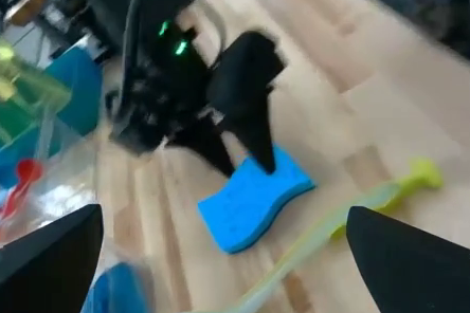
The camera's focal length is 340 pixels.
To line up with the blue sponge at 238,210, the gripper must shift right.
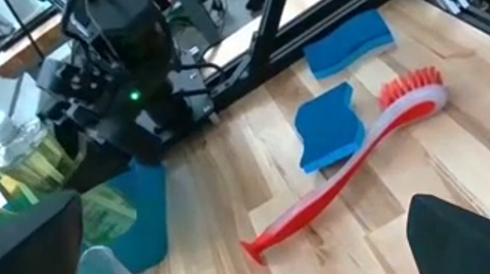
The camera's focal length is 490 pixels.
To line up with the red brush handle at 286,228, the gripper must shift right.
